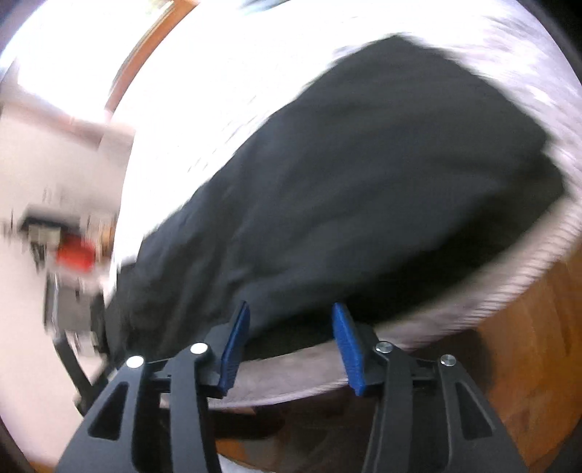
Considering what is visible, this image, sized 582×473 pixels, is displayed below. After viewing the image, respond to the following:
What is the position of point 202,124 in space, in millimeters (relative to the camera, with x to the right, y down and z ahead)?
(-165, -234, 355)

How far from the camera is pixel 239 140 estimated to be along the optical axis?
9.86 inches

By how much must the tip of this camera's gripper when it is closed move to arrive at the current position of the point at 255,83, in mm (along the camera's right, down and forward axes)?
(-52, -286, 142)

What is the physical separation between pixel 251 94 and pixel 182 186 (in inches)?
7.13

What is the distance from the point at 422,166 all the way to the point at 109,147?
2682mm

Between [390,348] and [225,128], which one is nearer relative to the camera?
[390,348]

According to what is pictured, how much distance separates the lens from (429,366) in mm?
67

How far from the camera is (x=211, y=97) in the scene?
0.381 meters

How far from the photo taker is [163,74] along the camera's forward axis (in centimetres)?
127.0

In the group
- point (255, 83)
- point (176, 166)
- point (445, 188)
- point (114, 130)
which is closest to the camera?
point (445, 188)

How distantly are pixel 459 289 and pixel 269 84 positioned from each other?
309 mm

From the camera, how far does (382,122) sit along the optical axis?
0.423 ft

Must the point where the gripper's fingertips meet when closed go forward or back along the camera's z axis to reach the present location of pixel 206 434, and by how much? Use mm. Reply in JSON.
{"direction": "back", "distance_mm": 88}

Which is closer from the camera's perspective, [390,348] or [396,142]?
[390,348]

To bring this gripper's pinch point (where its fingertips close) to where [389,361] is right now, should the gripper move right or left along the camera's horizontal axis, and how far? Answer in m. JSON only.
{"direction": "right", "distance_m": 0.035}

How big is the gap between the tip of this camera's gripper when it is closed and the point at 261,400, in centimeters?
9.0

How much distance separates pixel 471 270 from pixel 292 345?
0.391 ft

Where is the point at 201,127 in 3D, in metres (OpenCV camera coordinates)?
(-0.164, -0.226, 0.354)

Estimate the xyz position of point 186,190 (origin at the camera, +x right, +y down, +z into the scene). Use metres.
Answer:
(-0.160, -0.090, 0.315)

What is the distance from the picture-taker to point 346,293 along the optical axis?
121mm

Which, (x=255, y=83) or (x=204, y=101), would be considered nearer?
(x=255, y=83)

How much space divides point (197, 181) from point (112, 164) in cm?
252.3

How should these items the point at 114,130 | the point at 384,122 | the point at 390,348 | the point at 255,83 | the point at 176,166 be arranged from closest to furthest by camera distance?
1. the point at 390,348
2. the point at 384,122
3. the point at 255,83
4. the point at 176,166
5. the point at 114,130

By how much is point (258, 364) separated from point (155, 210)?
383mm

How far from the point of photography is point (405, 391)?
0.053m

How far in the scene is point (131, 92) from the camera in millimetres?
1288

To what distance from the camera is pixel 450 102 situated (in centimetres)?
10.4
